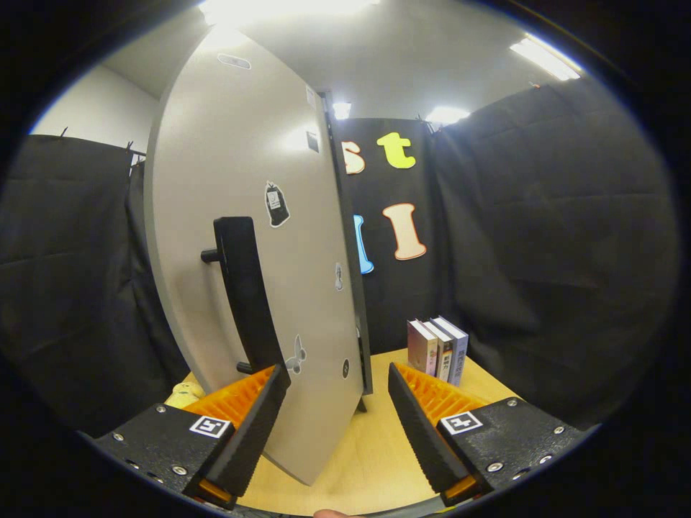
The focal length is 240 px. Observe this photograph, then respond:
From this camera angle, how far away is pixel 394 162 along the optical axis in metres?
1.210

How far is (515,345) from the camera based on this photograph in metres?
0.819

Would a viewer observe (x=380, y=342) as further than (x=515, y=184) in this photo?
Yes

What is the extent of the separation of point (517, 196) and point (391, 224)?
0.656m

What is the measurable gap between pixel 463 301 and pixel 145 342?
5.466ft

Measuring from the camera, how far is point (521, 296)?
2.671 ft

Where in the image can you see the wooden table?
(368, 446)

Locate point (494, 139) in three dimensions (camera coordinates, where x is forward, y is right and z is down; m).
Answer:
(0.816, 0.713, -0.664)

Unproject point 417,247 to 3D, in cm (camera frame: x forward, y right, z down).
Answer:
(120.9, 37.9, -7.4)

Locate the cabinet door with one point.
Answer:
(246, 237)

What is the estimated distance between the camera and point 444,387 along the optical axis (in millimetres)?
102

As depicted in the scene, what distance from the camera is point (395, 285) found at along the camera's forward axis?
46.85 inches

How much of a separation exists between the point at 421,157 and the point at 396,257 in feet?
2.361

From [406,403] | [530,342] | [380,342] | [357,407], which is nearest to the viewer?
[406,403]

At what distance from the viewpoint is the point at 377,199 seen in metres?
1.186

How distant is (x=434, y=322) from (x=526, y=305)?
0.522 metres

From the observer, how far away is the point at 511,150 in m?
0.750

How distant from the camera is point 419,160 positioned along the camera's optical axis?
123.7cm

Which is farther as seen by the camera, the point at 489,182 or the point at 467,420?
the point at 489,182
